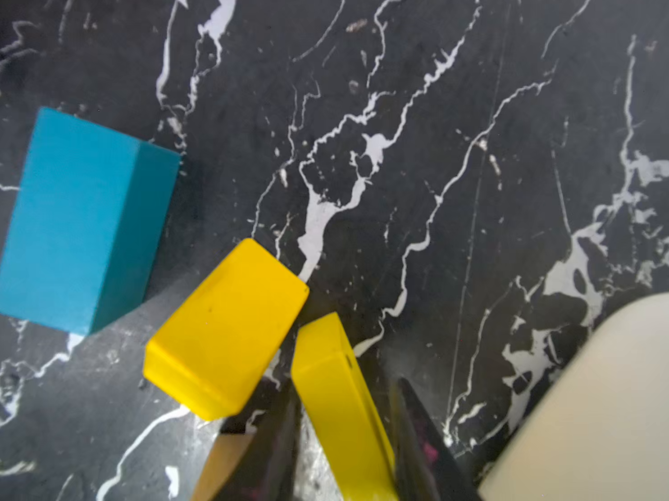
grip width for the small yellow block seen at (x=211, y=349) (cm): 2.9
